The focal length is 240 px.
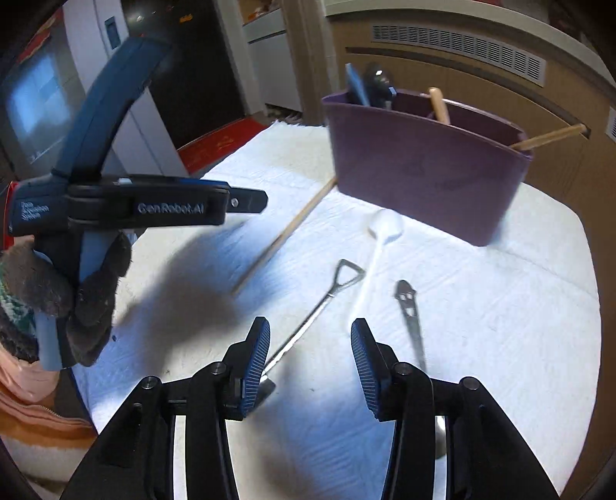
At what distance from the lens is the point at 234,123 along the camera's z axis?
1978 mm

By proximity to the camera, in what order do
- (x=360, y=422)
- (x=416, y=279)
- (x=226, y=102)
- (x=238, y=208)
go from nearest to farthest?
(x=360, y=422) < (x=238, y=208) < (x=416, y=279) < (x=226, y=102)

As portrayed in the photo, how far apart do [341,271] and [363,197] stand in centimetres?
9.2

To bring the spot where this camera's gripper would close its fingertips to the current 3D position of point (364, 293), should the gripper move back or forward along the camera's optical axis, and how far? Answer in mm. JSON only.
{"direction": "forward", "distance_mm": 51}

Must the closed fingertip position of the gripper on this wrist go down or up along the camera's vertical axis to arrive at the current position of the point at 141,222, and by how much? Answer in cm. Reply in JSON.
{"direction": "up", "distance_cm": 5.3}

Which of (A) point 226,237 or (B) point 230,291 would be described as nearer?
(B) point 230,291

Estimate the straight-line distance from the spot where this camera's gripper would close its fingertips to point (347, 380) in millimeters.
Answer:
52

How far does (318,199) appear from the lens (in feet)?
0.82

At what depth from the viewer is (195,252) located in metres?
0.24

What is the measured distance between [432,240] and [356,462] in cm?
19.2

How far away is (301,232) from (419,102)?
185 millimetres

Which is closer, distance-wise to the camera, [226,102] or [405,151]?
[405,151]

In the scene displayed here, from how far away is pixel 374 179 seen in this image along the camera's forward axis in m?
0.21

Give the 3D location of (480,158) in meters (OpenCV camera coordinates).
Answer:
(0.124, -0.075, 0.127)

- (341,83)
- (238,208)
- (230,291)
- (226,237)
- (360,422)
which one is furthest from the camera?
(341,83)

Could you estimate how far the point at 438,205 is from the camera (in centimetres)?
18.6

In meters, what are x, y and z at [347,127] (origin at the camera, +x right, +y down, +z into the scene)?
(0.034, -0.117, 0.182)

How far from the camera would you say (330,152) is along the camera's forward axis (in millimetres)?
313

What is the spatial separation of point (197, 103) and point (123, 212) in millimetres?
2321

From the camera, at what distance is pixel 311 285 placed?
7.58 inches

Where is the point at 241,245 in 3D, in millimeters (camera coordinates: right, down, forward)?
(-67, -15, 231)

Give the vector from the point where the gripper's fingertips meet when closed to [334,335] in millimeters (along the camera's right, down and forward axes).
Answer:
(17, 17, 35)

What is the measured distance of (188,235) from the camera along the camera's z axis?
257mm

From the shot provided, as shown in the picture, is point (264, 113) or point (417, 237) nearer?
point (417, 237)

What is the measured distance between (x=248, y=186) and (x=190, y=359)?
219 millimetres

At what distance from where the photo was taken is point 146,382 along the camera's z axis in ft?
0.21

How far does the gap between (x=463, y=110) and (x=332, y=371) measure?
0.844ft
